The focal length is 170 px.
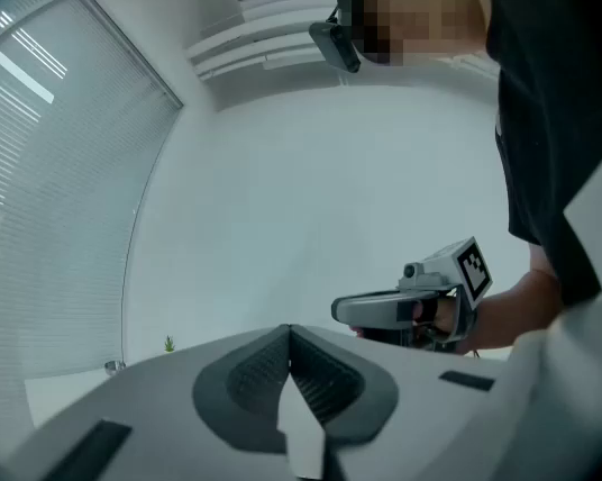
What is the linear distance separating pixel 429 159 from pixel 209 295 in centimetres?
139.0

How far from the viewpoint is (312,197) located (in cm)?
81.7

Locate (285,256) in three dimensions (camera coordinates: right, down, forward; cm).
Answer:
(-6.8, 7.4, 76.5)

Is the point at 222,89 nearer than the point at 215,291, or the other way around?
the point at 215,291

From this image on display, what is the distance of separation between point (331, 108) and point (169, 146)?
102.4cm

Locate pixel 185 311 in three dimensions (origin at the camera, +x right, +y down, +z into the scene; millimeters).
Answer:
(-624, 399, 770)

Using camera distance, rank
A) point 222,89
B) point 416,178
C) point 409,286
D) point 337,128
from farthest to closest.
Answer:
1. point 222,89
2. point 337,128
3. point 416,178
4. point 409,286

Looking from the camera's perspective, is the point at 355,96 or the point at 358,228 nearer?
the point at 358,228

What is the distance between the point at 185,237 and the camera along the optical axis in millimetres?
873

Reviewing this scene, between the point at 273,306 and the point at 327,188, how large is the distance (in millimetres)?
614

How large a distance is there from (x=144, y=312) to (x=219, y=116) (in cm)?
148.1

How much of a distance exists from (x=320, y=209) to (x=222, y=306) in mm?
669

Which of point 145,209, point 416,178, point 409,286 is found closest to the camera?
point 409,286

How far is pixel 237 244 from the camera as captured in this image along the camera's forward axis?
2.672 ft

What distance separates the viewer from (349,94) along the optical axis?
3.158 feet

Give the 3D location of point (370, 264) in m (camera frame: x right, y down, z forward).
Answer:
(0.298, 0.104, 0.709)

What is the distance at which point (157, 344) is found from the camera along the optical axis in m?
0.632

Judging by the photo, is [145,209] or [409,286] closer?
[409,286]

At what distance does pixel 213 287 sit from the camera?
2.550 ft

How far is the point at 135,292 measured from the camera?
0.560 metres

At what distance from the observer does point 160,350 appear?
635mm

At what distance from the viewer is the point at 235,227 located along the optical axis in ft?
2.754

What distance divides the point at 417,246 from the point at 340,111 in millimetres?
916
